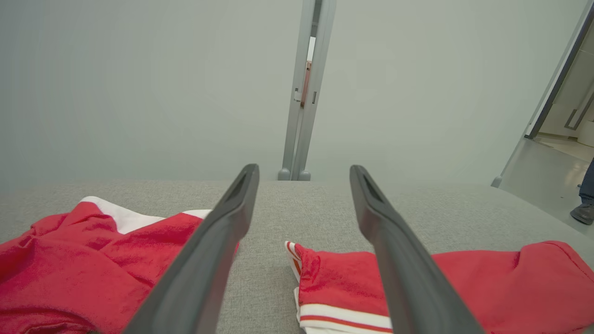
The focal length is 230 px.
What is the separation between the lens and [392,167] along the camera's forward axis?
0.86 m

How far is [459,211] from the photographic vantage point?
0.42 meters

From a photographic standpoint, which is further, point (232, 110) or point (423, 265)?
point (232, 110)

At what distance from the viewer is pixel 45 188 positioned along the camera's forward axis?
0.34m

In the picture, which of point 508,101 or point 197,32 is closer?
point 197,32

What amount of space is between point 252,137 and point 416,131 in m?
0.58

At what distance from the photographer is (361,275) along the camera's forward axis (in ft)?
0.72

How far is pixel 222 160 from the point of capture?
0.71 meters

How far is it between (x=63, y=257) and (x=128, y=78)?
0.53 metres

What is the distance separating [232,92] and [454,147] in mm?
854

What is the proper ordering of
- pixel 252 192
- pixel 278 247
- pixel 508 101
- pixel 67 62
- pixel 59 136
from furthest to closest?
pixel 508 101 > pixel 59 136 > pixel 67 62 > pixel 278 247 > pixel 252 192

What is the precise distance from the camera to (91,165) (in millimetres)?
626

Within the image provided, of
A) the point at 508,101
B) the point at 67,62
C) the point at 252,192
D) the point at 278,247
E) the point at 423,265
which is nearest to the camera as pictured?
the point at 423,265

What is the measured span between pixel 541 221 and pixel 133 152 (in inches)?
40.07

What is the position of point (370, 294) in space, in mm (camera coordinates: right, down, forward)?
(69, 126, 208)

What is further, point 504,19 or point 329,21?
point 504,19

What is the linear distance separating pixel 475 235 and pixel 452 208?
0.08 meters

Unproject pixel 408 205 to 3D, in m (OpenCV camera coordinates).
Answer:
(0.207, 0.085, 0.419)

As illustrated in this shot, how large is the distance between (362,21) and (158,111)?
0.61 metres

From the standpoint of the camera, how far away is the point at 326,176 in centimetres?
80.6

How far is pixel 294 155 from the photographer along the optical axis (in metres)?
0.76

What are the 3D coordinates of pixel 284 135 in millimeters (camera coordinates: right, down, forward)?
(-40, -79, 719)

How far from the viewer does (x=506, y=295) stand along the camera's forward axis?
0.23m
